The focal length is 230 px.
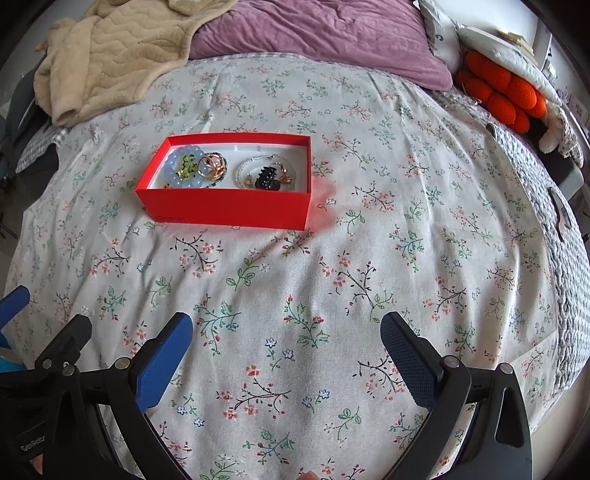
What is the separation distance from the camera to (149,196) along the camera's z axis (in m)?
0.197

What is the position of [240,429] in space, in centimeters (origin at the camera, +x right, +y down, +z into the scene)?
(-4.0, 14.8, 14.1)

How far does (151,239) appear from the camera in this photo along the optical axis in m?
0.222

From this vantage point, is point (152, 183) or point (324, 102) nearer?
point (152, 183)

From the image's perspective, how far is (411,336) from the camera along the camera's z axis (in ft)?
0.260

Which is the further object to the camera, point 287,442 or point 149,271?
point 149,271

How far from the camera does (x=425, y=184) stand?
0.275 meters

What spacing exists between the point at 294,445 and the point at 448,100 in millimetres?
783

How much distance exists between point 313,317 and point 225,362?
8.8cm

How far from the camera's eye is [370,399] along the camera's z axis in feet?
0.509

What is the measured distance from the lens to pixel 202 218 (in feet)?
0.738

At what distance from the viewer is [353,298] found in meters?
0.201

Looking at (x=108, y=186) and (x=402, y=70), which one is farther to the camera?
(x=402, y=70)

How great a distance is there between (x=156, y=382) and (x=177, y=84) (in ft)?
1.754

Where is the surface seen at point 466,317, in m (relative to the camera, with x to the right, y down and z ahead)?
(0.190, 0.072, 0.181)

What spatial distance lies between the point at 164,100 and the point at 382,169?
17.04 inches

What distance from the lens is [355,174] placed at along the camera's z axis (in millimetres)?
277

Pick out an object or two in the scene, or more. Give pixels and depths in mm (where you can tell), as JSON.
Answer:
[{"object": "pale blue bead bracelet", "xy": [173, 166]}, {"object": "thin silver bracelet", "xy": [258, 162]}, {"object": "dark hair clip", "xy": [267, 179], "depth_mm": 207}, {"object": "orange knotted cushion", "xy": [509, 92]}, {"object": "red box", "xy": [229, 208], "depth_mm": 210}, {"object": "purple pillow", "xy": [317, 36]}]
